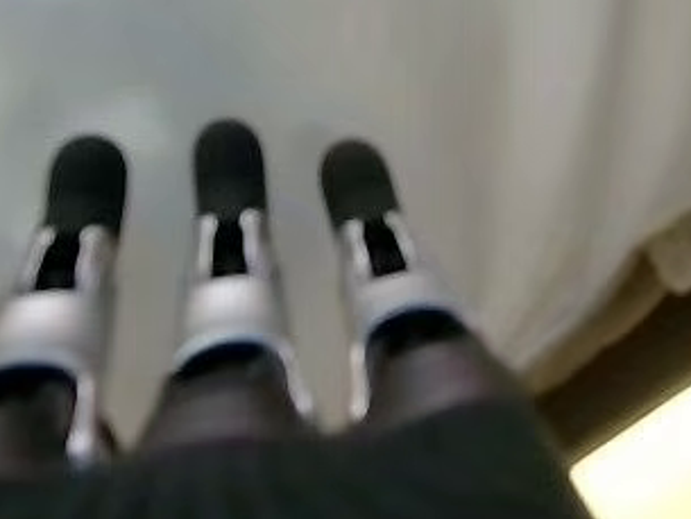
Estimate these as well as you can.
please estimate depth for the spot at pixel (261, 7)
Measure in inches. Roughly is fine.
6 in or so.
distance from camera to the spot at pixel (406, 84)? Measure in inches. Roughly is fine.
6 in from the camera.
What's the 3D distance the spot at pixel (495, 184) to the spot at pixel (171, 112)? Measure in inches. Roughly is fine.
I'd say 3 in.
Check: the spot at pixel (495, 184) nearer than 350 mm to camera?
Yes.
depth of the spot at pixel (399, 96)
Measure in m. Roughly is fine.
I'd say 0.16 m.
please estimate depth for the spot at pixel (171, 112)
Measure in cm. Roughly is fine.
That's 15 cm.
